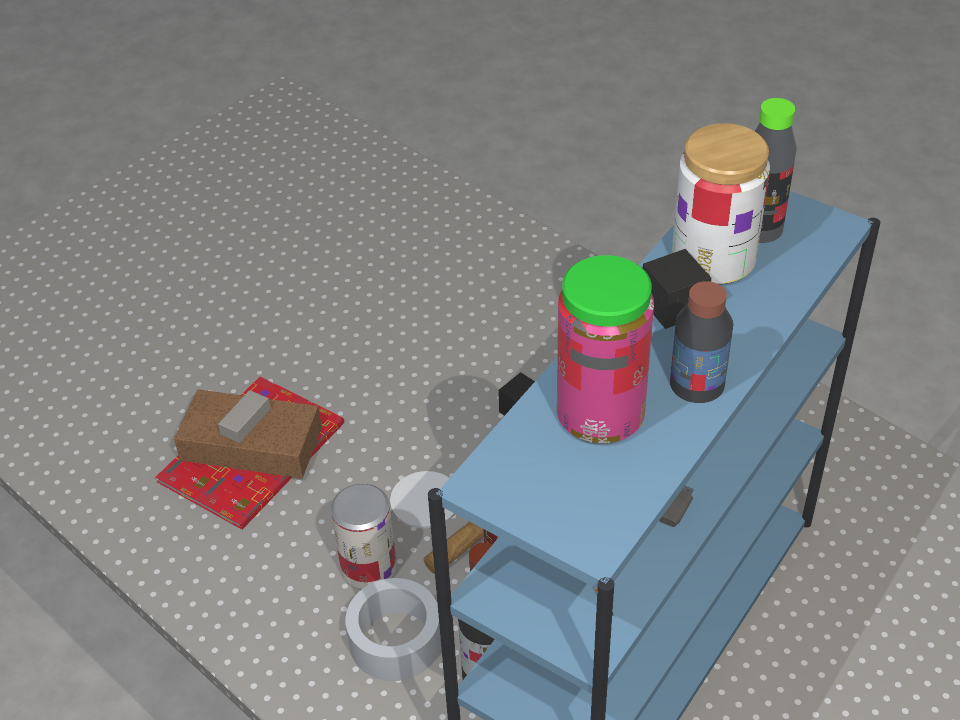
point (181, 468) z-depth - 176 centimeters
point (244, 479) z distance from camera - 175 centimeters
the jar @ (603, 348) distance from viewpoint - 107 centimeters
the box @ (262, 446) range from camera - 172 centimeters
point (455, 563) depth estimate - 166 centimeters
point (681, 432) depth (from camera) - 117 centimeters
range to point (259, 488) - 173 centimeters
